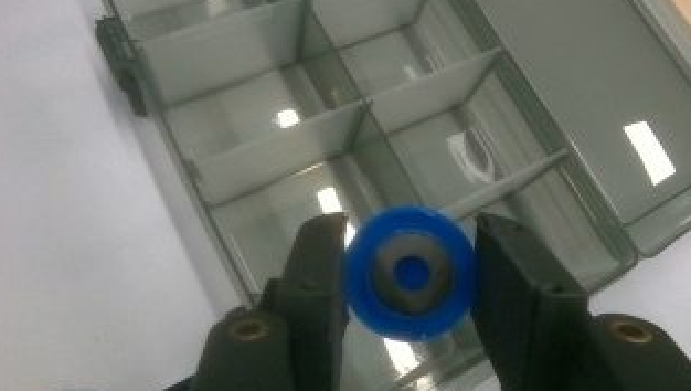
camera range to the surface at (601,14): 25.9 cm
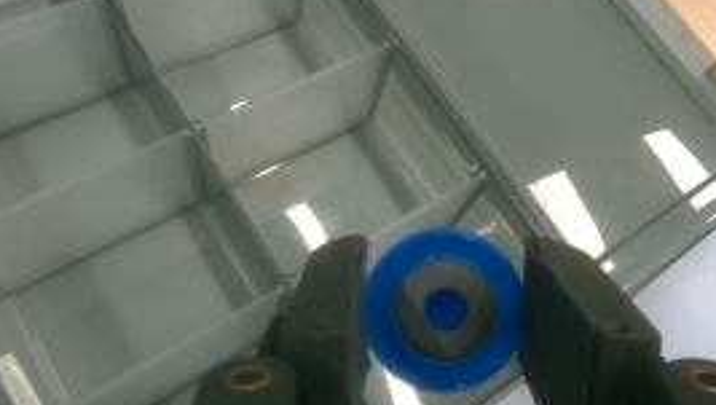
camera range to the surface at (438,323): 8.7 cm
